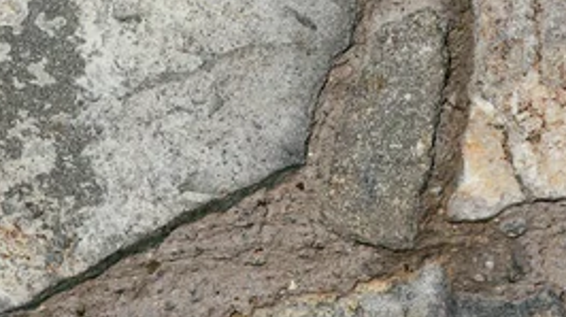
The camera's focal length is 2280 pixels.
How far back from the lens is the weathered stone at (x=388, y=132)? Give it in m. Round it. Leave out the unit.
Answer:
1.11
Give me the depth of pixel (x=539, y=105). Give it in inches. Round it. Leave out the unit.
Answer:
43
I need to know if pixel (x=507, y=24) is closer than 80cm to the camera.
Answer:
No.
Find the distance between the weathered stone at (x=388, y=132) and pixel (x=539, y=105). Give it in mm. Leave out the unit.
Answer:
73
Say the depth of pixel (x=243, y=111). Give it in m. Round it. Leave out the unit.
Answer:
1.11
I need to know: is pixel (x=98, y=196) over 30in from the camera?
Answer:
Yes.
